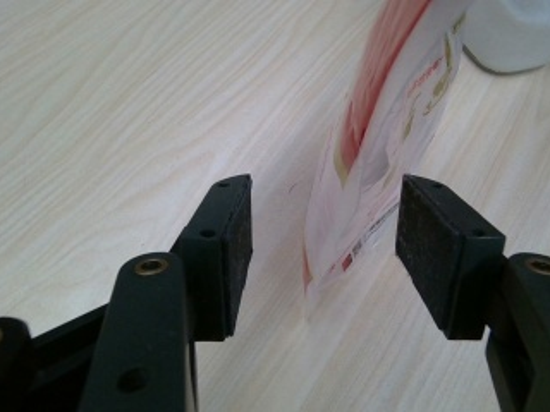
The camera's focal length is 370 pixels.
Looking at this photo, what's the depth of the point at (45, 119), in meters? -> Approx. 0.26 m.
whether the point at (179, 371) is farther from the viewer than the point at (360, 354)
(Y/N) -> N.
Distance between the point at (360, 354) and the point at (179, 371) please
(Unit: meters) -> Approx. 0.15 m.
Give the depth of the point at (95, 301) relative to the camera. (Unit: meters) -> Approx. 0.20 m.
